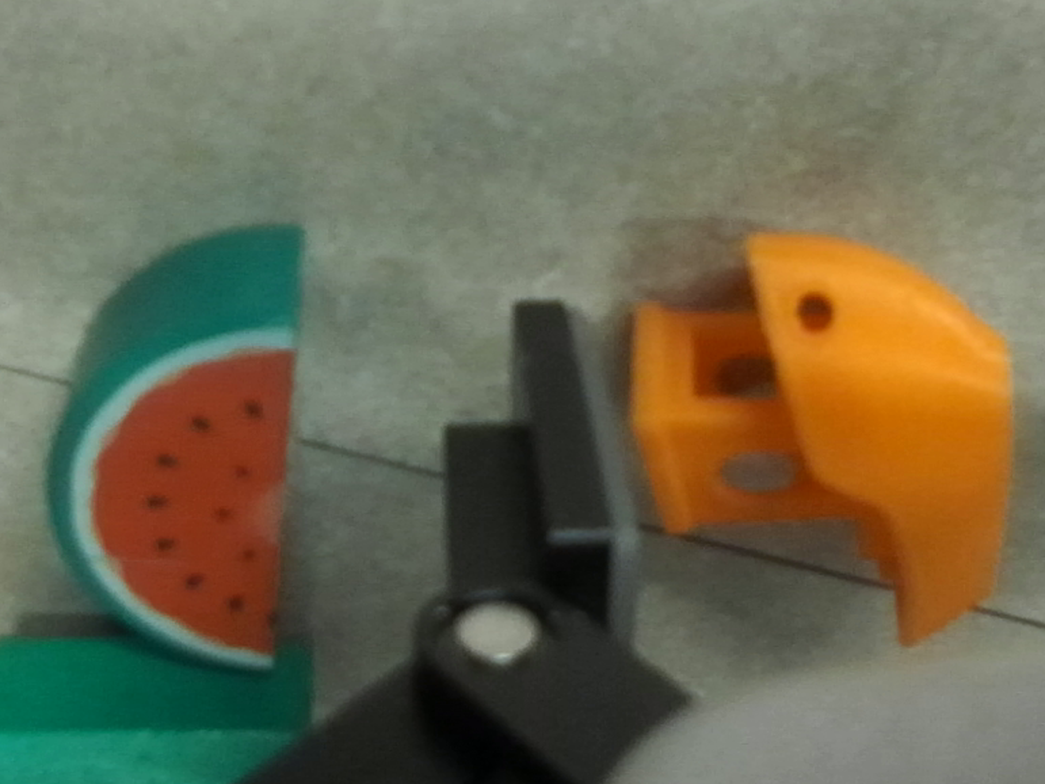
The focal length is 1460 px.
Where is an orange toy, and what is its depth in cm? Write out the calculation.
Location: (815, 402)
Edge pixels: (635, 324), (1005, 501)
Size in pixels = √((1005 − 635)² + (501 − 324)²) = 410 px
True size ≈ 4.5 cm
Distance = focal length × true size ÷ size in pixels = 1460 × 4.5 ÷ 410 = 16.0 cm
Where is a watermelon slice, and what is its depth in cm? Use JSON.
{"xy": [182, 387], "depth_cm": 15.2}
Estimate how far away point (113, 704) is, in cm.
17.4
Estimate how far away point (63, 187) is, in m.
0.159
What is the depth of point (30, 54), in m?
0.150
